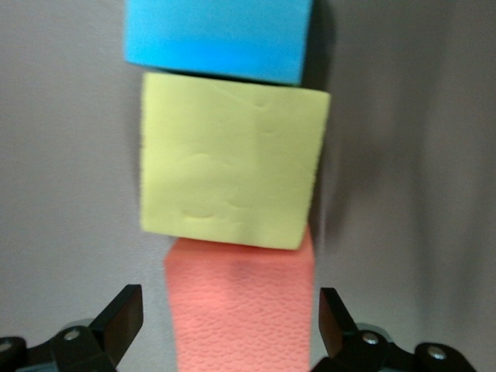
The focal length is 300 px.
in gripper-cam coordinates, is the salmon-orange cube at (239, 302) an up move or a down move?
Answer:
up
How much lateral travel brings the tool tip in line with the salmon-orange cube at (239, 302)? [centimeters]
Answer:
0.6 cm to the right
